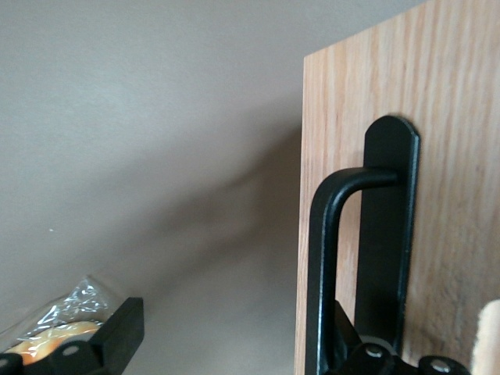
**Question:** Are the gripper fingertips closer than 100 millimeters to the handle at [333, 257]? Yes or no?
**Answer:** Yes

